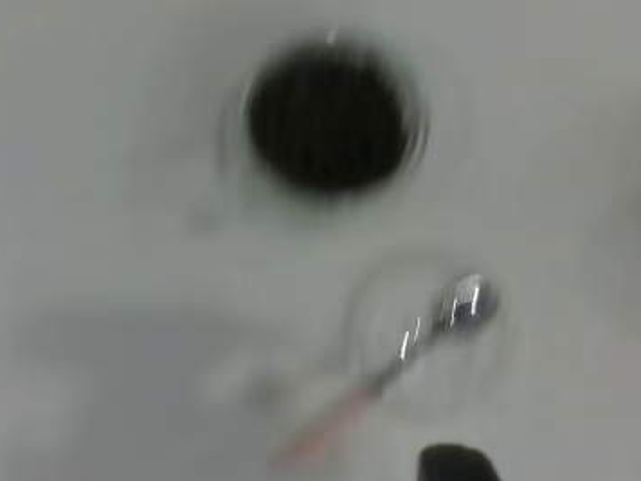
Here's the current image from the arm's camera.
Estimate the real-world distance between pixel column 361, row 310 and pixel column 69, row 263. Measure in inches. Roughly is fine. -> 6 inches
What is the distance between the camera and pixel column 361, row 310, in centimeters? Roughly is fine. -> 58 centimeters
